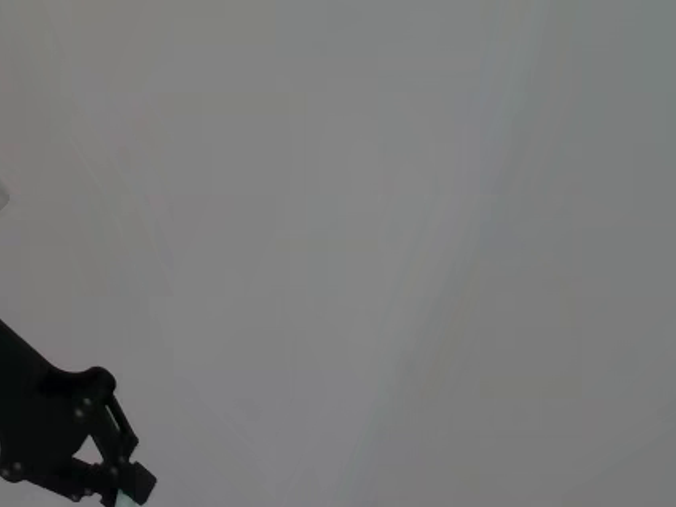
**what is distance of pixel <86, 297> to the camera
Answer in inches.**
28.2 inches

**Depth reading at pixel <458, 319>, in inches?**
22.6 inches

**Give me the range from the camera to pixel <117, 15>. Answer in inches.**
29.5 inches

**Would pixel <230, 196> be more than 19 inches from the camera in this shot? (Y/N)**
Y

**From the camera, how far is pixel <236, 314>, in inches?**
25.7 inches

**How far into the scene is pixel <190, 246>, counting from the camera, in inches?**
26.8 inches

